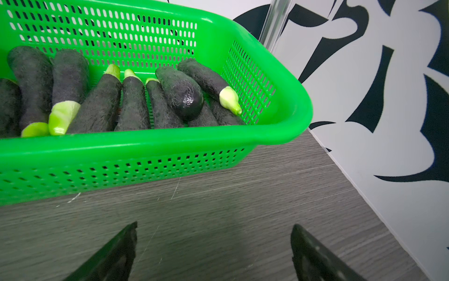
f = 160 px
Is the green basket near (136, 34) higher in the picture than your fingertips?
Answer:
Yes.
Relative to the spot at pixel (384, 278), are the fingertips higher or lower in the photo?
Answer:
Higher.
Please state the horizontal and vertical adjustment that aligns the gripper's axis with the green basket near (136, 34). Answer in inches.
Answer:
4.8 in left; 4.6 in up.
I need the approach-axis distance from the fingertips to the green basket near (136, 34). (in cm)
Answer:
About 21.2 cm.
